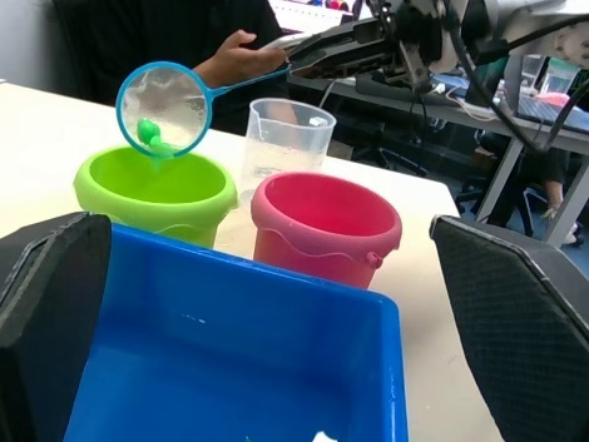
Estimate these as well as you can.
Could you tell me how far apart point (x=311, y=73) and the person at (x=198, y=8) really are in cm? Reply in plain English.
approx 68.5 cm
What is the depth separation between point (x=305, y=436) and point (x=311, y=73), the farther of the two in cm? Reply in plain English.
11.6 cm.
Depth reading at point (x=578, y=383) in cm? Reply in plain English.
The depth is 6.2 cm.
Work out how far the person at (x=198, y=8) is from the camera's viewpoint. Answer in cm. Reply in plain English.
96.5 cm from the camera.
